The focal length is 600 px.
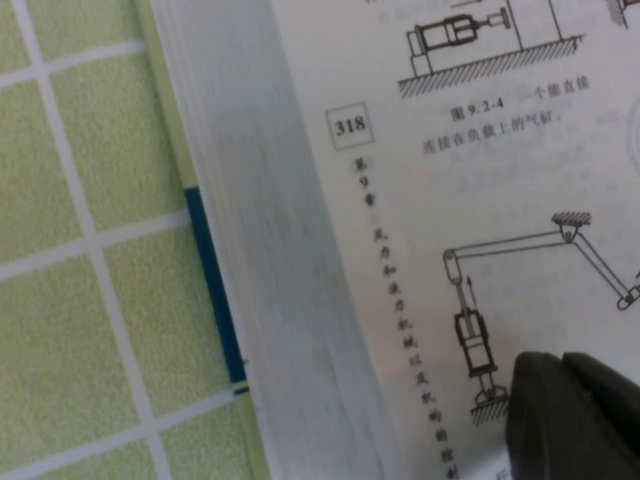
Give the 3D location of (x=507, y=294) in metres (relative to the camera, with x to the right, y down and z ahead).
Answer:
(0.044, 0.011, 0.141)

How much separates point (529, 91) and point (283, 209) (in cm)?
6.8

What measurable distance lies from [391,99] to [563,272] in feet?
0.191

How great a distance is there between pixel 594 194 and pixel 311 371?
81 mm

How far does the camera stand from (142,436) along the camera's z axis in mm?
143

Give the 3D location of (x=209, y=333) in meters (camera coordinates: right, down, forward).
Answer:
(-0.026, 0.021, 0.149)

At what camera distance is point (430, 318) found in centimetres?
13.9

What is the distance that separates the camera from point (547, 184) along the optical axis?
0.147m

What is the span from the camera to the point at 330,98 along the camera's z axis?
146 mm

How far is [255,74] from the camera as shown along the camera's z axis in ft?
0.486

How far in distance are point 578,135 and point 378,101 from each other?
5.0 centimetres

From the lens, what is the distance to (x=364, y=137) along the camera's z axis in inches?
5.72

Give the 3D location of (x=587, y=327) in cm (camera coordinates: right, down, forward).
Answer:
(6.3, 1.9, 14.2)

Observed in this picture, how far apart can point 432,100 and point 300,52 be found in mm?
34

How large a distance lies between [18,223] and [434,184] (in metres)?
0.101

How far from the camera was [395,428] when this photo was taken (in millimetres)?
136

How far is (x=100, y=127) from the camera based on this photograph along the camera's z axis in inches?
6.08

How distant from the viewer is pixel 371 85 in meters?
0.148
